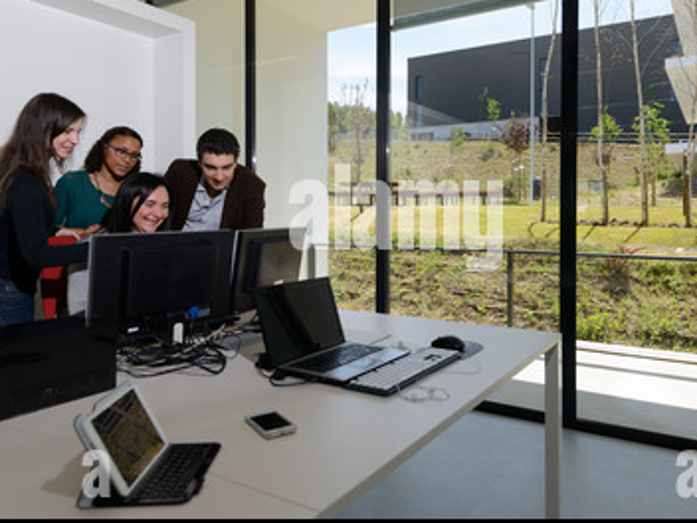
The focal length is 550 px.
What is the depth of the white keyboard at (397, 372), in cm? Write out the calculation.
Endpoints: (346, 386), (462, 353)
Actual size ≈ 36.0 cm
Size in pixels = sqrt((462 - 346)^2 + (386 - 353)^2) = 121 px
Depth = focal length * actual size / size in pixels = 550 * 36.0 / 121 = 163.6 cm
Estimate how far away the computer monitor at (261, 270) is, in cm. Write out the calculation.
Endpoints: (248, 229), (248, 312)
Actual size ≈ 32.1 cm
Size in pixels = 312 - 229 = 83 px
Depth = focal length * actual size / size in pixels = 550 * 32.1 / 83 = 212.7 cm
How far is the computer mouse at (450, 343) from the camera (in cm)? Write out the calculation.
Endpoints: (431, 341), (465, 348)
Actual size ≈ 12.3 cm
Size in pixels = sqrt((465 - 431)^2 + (348 - 341)^2) = 35 px
Depth = focal length * actual size / size in pixels = 550 * 12.3 / 35 = 193.3 cm
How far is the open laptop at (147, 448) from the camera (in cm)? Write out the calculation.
Endpoints: (81, 442), (219, 443)
Actual size ≈ 25.5 cm
Size in pixels = sqrt((219 - 81)^2 + (443 - 442)^2) = 138 px
Depth = focal length * actual size / size in pixels = 550 * 25.5 / 138 = 101.6 cm
